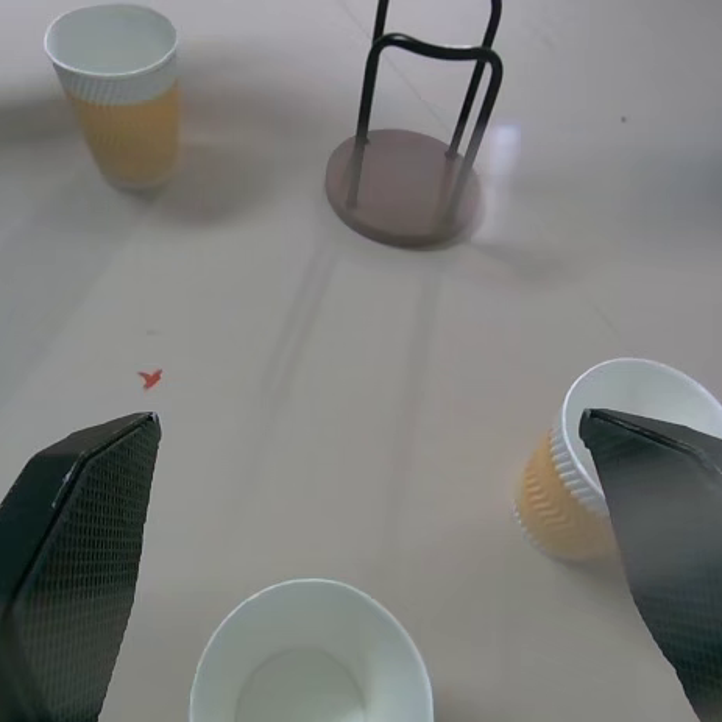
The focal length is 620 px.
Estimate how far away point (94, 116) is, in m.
0.342
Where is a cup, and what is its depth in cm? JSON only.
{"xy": [111, 53], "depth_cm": 35.5}
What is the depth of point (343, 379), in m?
0.334
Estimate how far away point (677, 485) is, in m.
0.078
